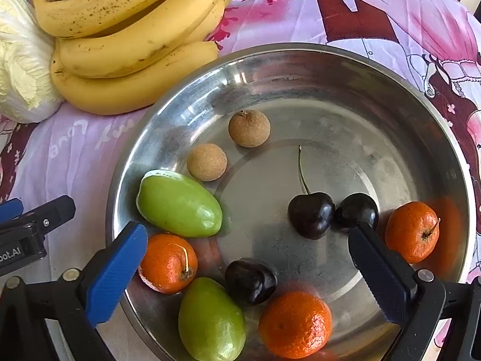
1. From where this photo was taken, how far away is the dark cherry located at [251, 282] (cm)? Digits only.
11.7
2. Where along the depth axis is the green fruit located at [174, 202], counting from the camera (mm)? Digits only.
130
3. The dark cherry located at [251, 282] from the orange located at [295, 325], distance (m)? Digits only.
0.034
